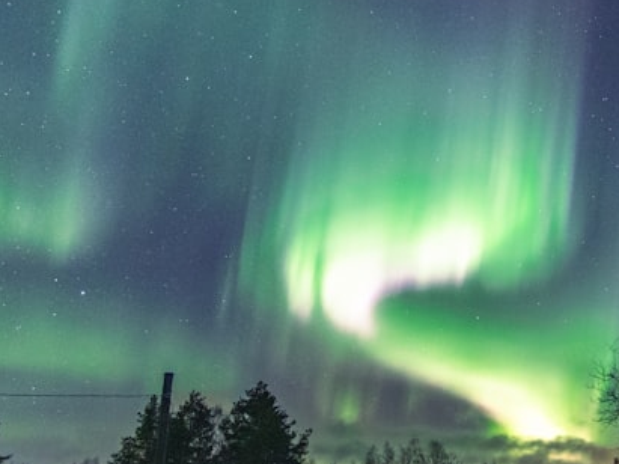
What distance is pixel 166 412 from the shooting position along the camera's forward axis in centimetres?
1630

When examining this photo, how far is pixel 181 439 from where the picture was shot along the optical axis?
5286cm

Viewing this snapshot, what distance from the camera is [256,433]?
52.3 m

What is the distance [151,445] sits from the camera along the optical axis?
5477cm
